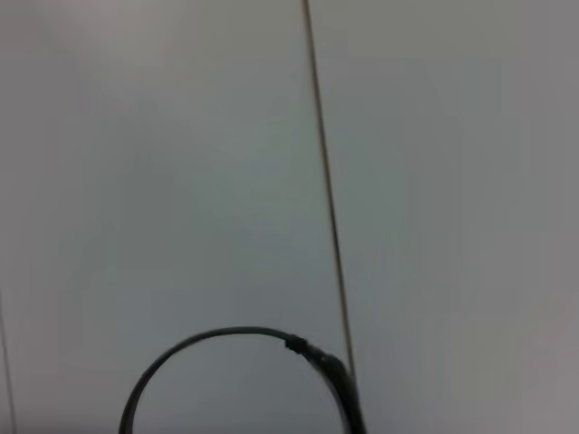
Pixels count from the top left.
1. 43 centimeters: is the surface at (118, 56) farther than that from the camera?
yes
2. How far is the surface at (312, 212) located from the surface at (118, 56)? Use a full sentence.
Measured in 3D, the distance from the surface at (312, 212) to the surface at (118, 56) is 26.3 centimeters.
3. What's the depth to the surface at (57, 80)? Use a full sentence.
By my estimate, the surface at (57, 80) is 58.4 centimeters from the camera.
